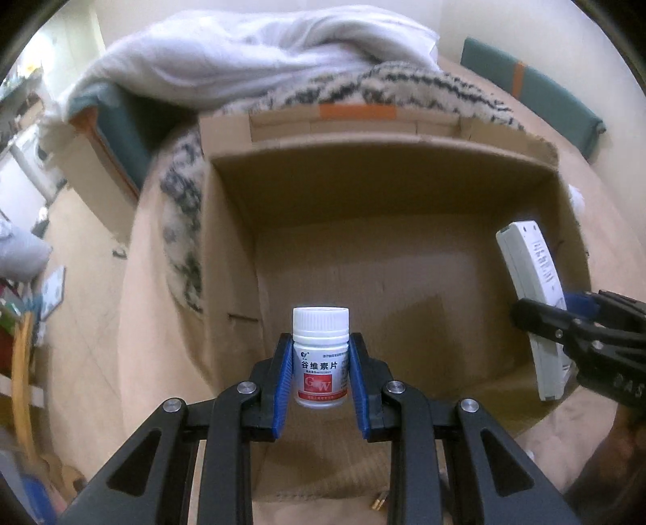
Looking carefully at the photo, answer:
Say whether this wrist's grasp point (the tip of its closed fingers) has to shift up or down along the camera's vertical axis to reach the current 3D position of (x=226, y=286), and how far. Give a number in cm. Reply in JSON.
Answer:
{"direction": "up", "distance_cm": 2.8}

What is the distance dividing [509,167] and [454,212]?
0.090 m

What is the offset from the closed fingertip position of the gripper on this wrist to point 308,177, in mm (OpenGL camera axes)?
(-7, 96, -19)

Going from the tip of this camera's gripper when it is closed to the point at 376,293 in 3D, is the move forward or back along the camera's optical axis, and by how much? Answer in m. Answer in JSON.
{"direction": "forward", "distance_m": 0.080}

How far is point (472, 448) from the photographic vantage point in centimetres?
4.6

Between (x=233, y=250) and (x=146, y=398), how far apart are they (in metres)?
0.186

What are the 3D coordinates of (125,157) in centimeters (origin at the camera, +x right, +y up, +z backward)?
(-33.7, 20.3, -29.7)

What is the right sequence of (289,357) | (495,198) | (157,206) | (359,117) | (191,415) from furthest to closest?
(157,206) → (359,117) → (495,198) → (289,357) → (191,415)

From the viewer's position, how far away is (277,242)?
218 millimetres

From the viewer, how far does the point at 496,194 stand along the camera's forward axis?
0.185 metres

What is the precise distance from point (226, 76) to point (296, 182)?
1.143ft

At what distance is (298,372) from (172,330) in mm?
176

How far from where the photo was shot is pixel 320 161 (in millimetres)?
135

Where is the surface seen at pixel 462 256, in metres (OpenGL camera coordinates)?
(0.143, 0.018, -0.220)

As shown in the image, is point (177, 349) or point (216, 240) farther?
point (177, 349)

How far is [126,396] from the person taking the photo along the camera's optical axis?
0.600 ft

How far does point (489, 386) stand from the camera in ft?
0.596

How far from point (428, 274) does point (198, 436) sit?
214 millimetres

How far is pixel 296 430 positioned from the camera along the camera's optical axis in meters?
0.173

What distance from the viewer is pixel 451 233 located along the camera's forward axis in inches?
8.86

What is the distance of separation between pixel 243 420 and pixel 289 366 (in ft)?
0.129

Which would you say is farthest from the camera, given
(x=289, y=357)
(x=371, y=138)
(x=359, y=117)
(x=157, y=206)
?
(x=157, y=206)

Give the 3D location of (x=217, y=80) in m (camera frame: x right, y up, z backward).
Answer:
(-0.175, 0.332, -0.301)

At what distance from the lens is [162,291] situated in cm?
23.6

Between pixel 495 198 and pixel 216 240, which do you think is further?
pixel 495 198

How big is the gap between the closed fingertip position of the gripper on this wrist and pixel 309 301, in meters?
0.079

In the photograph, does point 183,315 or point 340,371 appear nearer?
point 340,371
